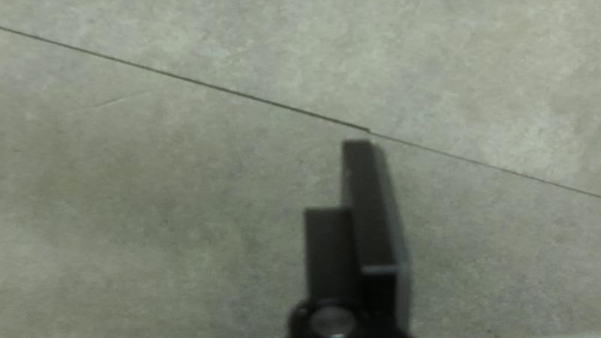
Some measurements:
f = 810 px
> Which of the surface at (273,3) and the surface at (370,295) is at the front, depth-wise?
the surface at (370,295)
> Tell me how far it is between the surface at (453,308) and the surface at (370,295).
216 mm
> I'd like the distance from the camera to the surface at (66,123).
273 mm
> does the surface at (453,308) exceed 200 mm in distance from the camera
yes
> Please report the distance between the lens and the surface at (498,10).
260 mm
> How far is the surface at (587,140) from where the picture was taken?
284 mm
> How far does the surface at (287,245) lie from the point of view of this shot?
299 mm
